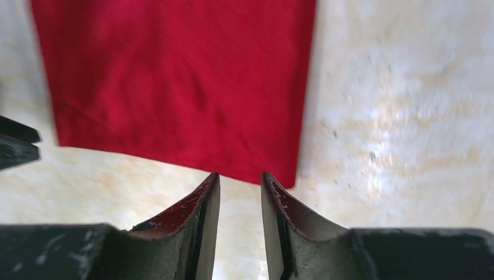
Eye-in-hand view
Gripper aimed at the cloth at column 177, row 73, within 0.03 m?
no

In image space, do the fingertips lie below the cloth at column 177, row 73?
yes

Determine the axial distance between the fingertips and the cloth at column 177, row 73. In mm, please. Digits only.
88

